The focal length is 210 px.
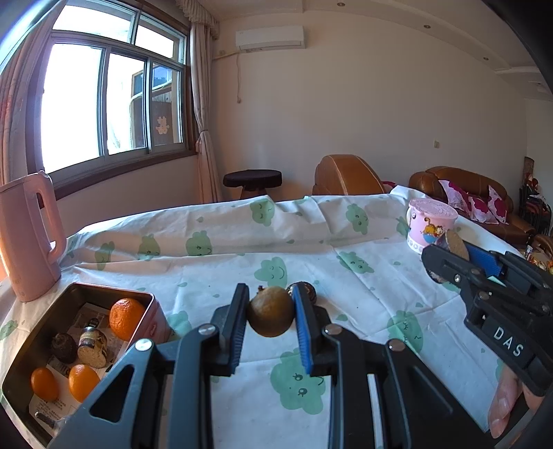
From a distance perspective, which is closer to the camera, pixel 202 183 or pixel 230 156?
pixel 202 183

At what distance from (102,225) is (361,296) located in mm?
472

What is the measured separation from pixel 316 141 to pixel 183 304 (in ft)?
7.756

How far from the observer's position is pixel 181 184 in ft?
6.188

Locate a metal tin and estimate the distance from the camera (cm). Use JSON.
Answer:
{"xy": [151, 304], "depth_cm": 16.6}

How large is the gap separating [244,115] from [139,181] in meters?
1.473

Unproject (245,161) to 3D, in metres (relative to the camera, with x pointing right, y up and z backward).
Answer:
(-0.299, 0.888, -2.396)

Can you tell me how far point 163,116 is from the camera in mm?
1632

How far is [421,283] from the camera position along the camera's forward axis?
0.240 metres

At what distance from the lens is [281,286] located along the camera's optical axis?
0.262 meters

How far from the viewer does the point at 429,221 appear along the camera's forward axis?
0.915 ft

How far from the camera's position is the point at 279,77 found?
1.918 m

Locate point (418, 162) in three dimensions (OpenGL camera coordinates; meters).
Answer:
(1.864, 0.935, -2.059)

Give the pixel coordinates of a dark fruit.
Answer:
[63, 347]

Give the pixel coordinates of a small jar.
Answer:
(92, 347)

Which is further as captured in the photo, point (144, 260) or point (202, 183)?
point (202, 183)

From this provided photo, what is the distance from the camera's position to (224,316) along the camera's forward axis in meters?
0.090

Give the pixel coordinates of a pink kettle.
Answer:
[29, 235]

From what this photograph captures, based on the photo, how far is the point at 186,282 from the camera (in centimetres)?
26.7

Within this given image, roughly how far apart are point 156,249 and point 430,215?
1.518 ft

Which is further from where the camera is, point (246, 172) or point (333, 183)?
point (246, 172)

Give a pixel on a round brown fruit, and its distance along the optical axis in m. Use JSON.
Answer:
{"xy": [270, 315], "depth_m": 0.099}
